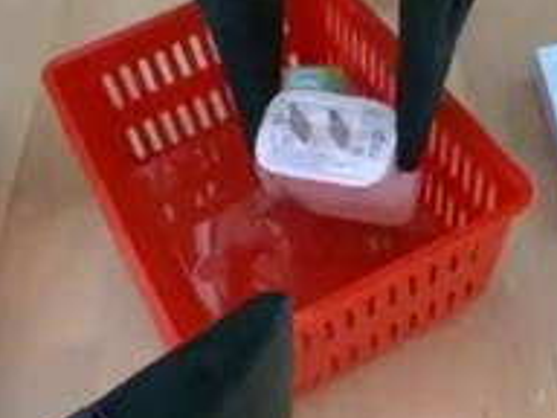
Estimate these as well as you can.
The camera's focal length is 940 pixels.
depth of pixel [509, 375]: 29.4cm
Euclidean pixel [213, 76]–pixel [33, 378]: 13.2cm
straight-line distance pixel [4, 349] to pixel [509, 375]: 17.5cm
range to pixel [543, 21]: 40.0cm
